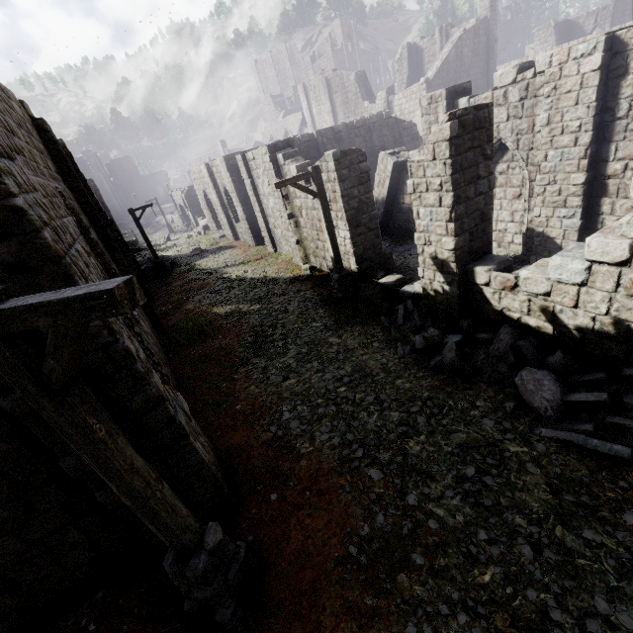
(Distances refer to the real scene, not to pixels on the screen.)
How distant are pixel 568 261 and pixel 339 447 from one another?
5.42 m

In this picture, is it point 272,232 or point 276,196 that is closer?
point 276,196

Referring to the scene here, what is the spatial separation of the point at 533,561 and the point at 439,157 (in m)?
6.98

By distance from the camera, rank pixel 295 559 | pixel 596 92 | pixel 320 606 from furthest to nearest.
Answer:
pixel 596 92 > pixel 295 559 > pixel 320 606

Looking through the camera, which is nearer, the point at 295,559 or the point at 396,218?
the point at 295,559

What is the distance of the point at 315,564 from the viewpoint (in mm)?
4594

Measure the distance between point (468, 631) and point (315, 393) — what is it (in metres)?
4.90

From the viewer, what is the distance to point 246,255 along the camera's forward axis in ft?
72.7

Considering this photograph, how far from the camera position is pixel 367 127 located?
69.3ft

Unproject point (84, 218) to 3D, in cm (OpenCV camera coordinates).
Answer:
(-709, -301, 968)

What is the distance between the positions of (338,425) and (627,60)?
1076 centimetres

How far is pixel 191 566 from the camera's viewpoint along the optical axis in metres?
3.79

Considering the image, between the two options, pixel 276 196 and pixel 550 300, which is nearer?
pixel 550 300

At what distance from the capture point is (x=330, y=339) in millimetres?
9883

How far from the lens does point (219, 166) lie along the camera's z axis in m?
23.4

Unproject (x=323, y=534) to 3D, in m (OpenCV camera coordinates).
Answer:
(0.12, 3.39, 4.92)

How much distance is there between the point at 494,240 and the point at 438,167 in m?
7.53

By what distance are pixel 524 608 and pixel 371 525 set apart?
1984 millimetres

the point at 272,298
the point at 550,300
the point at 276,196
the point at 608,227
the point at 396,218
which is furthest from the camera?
the point at 396,218

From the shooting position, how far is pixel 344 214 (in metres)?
11.0

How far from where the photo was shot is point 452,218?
7055 millimetres

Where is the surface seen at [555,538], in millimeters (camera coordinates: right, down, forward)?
(3143, 2921, 4164)

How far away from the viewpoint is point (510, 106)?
9906 mm
